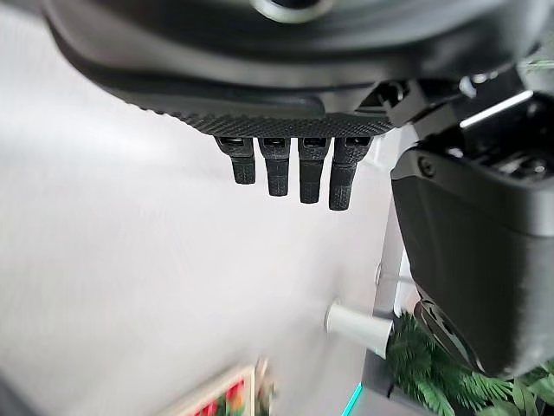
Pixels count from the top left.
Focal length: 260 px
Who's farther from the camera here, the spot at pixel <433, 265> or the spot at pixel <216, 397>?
the spot at pixel <216, 397>
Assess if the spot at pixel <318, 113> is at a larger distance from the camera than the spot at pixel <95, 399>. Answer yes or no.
no
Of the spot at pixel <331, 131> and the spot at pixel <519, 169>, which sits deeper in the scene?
the spot at pixel <331, 131>
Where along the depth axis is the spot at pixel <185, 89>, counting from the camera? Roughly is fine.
2 in
